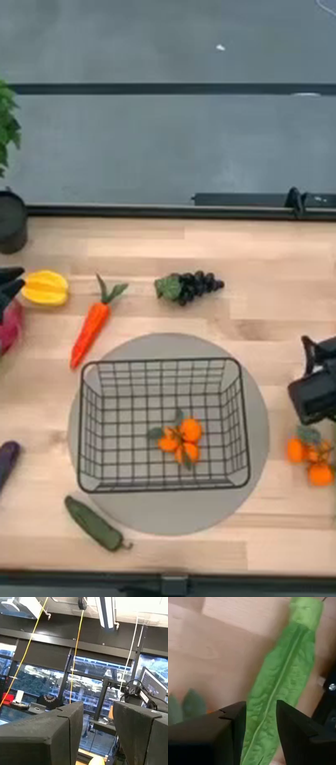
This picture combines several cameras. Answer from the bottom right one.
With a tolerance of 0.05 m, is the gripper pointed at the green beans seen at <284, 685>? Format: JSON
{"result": true}
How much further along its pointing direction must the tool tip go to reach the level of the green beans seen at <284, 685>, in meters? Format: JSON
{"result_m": 0.051}
